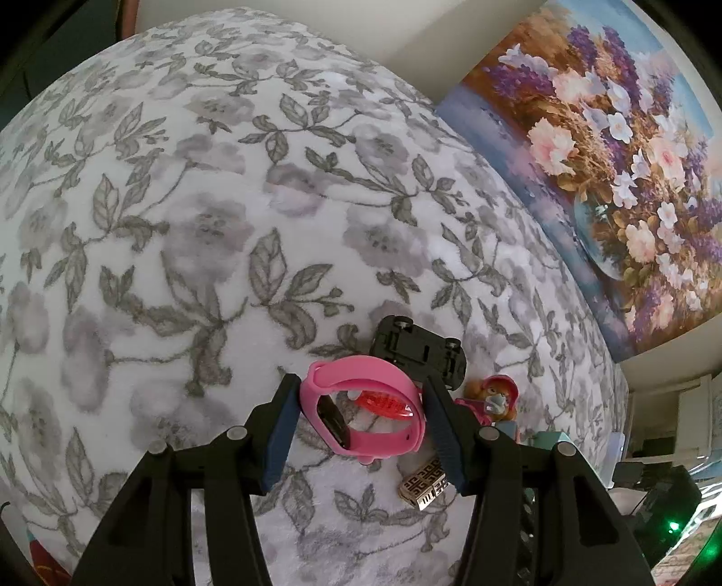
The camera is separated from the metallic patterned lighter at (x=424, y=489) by 6 inches.
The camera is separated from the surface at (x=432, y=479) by 6 inches.
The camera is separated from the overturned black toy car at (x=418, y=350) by 7 inches.
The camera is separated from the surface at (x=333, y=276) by 7 inches.
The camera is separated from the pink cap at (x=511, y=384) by 7 inches.
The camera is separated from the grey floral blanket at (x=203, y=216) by 6 inches.
